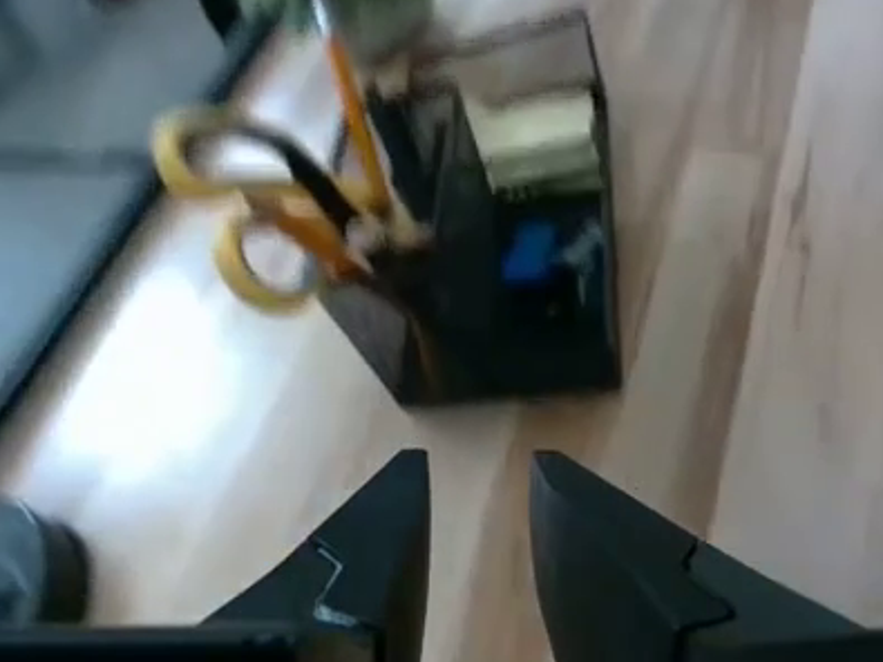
The lateral and vertical move bringing the gripper in line with the thin orange pencil seen at (354,110) is 0.041 metres left and 0.051 metres up.
In this image, the depth of the thin orange pencil seen at (354,110) is roughly 0.303 metres.
